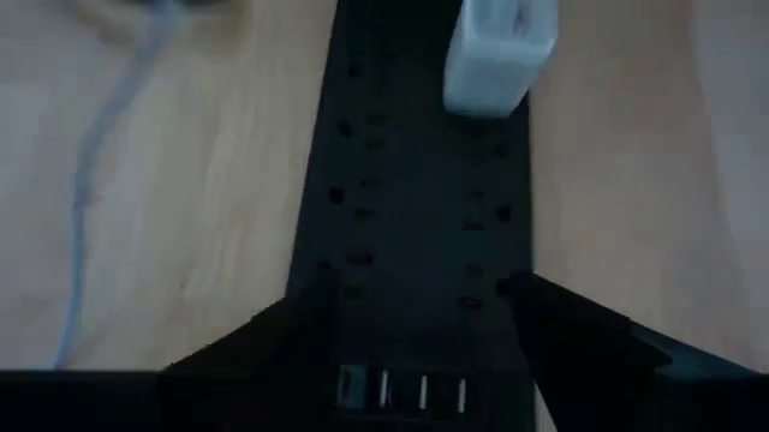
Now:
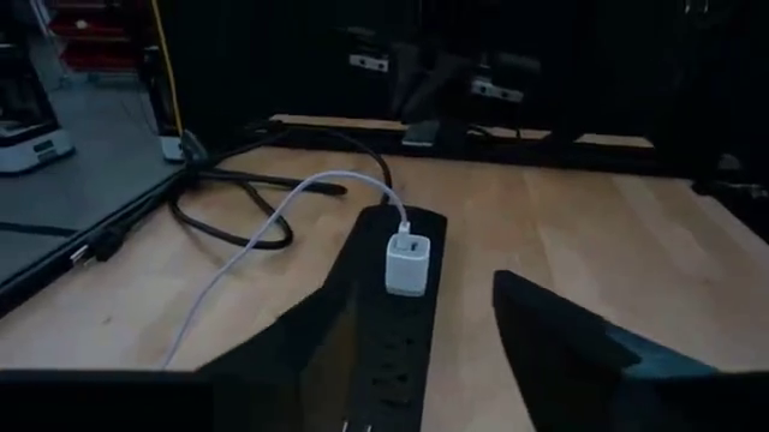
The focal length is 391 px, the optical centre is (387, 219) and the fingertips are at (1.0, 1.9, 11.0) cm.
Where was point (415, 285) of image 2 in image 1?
[505, 99]
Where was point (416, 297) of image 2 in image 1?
[503, 119]
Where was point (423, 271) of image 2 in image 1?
[532, 76]
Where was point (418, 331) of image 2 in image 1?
[511, 189]
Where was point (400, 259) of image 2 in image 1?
[490, 55]
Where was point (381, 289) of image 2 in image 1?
[436, 106]
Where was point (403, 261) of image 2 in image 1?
[496, 59]
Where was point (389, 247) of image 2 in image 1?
[469, 22]
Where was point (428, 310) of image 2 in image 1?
[521, 143]
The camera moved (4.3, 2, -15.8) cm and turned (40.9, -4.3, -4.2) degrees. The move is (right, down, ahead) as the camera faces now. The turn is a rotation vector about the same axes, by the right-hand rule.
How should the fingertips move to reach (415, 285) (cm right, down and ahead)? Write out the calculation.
In image 1: (505, 99)
Lens distortion: small
Corrected for the turn = (505, 99) rotated by (-40.9, 4.3, 4.2) degrees = (544, 404)
Parallax in x = 544 − 415 = 129 px
Pixels from centre = 544 − 387 = 157 px
Depth = (focal length × move right − pixels from centre × move ahead) / parallax = (391 × 4.3 − 157 × (-15.8)) / 129 = (1681.3 − (-2480.6)) / 129 = 4161.9 / 129 = 32.3 cm
Right of the camera = (x − centre x) × depth / focal length = (415 − 387) × 32.3 / 391 = 2.3 cm
Down from the camera = (y − centre y) × depth / focal length = (285 − 219) × 32.3 / 391 = 5.5 cm
From the fingertips = (right, down, depth) − fingertips = (2.3, 5.5, 32.3) − (1.0, 1.9, 11.0) = (1.3, 3.6, 21.3) cm
Between the fingers? no
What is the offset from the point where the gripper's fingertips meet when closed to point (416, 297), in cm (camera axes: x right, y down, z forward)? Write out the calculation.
In image 1: (503, 119)
Lens distortion: small
Corrected for the turn = (503, 119) rotated by (-40.9, 4.3, 4.2) degrees = (546, 428)
Parallax in y = 428 − 297 = 131 px
Pixels from centre = 428 − 219 = 209 px
Depth = (focal length × move down − pixels from centre × move ahead) / parallax = (391 × 2 − 209 × (-15.8)) / 131 = (782 − (-3302.2)) / 131 = 4084.2 / 131 = 31.2 cm
Right of the camera = (x − centre x) × depth / focal length = (416 − 387) × 31.2 / 391 = 2.3 cm
Down from the camera = (y − centre y) × depth / focal length = (297 − 219) × 31.2 / 391 = 6.2 cm
From the fingertips = (right, down, depth) − fingertips = (2.3, 6.2, 31.2) − (1.0, 1.9, 11.0) = (1.3, 4.3, 20.2) cm
Between the fingers? no
